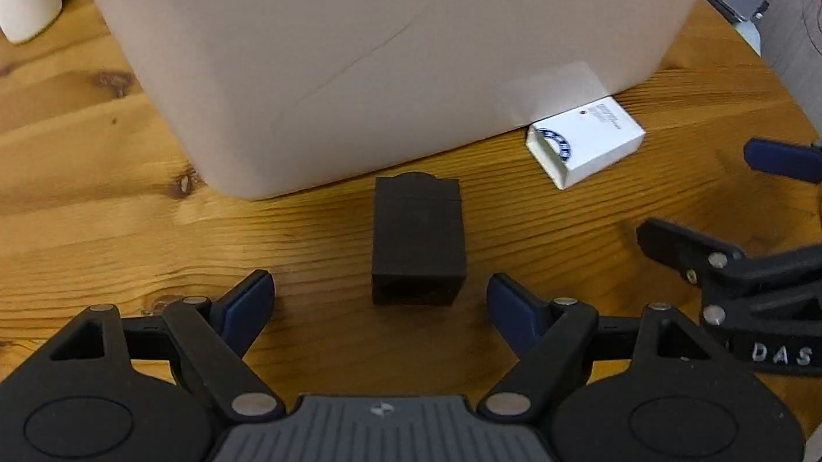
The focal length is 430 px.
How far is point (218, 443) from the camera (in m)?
0.050
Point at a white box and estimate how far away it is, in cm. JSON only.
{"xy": [583, 140], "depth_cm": 18.9}
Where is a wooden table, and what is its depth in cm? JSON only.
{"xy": [62, 167], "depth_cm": 19.2}
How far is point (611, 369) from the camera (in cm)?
13.9
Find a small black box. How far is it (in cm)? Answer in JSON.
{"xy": [417, 240], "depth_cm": 13.8}
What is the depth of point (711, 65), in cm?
26.0
